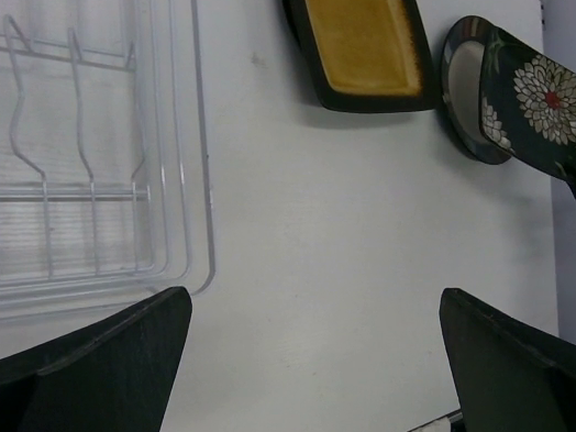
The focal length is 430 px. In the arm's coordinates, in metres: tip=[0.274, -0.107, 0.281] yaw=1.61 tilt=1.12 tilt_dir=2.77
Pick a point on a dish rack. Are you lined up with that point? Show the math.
Dish rack: at (97, 184)
Going straight down, the gripper lands at: (121, 286)
Offset right in the picture ≈ -0.023 m
Offset up in the picture ≈ 0.082 m
Picture right, in the arm's axes = (cos(yaw), sin(yaw)) = (cos(1.61), sin(1.61)) = (-0.039, 0.999)
Picture up, in the arm's axes = (-sin(yaw), cos(yaw)) = (-0.999, -0.039)
Move = offset right × picture right + offset up × picture up = -0.023 × (-0.039, 0.999) + 0.082 × (-0.999, -0.039) = (-0.081, -0.026) m
Target = tip + move = (0.274, -0.107) + (-0.081, -0.026) = (0.193, -0.133) m
Distance to move = √((-0.081)² + (-0.026)²) = 0.085 m
Lined up (within 0.02 m)? 0.085 ≥ 0.02, so no
